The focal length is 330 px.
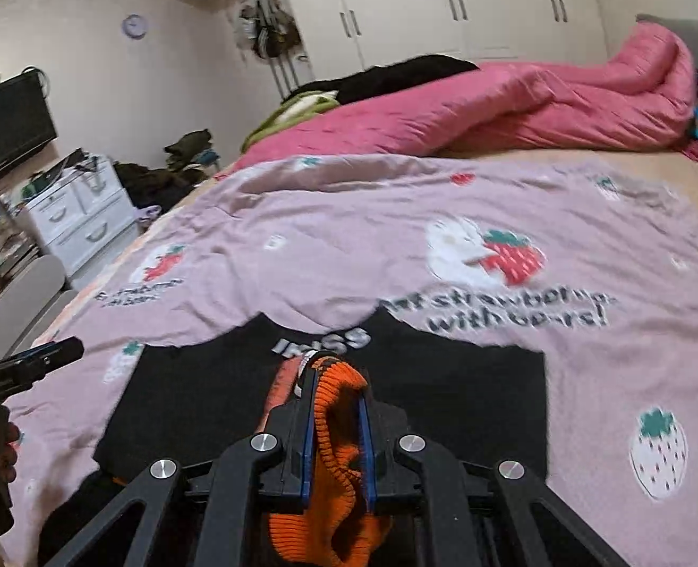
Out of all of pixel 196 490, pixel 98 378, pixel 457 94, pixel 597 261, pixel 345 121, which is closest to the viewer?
pixel 196 490

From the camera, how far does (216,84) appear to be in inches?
98.23

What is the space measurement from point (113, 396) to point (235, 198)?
45.5 cm

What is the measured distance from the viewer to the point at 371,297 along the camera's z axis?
0.352 meters

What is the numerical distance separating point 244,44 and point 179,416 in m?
3.495

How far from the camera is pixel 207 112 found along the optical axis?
2.413 meters

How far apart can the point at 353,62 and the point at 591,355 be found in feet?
8.403

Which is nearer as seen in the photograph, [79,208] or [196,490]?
[196,490]

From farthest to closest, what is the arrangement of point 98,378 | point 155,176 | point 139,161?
point 139,161 → point 155,176 → point 98,378

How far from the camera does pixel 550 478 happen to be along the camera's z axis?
0.156 m

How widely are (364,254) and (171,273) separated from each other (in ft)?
1.144

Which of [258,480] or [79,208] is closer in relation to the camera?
[258,480]

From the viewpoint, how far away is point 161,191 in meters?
1.586

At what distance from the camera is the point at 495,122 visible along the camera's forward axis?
2.237 feet

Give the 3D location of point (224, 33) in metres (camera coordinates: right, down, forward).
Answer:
(-1.235, -2.593, 2.426)

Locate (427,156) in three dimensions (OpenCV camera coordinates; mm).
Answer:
(181, -291, 693)

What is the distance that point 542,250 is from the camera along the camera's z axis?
1.116 feet

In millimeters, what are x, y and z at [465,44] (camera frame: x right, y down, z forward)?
(861, -1749, 1790)

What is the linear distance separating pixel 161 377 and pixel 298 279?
205 mm

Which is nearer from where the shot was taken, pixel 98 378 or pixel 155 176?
pixel 98 378

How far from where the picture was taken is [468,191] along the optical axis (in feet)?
1.660

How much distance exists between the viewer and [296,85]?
2.728 m

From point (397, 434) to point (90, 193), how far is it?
5.791ft
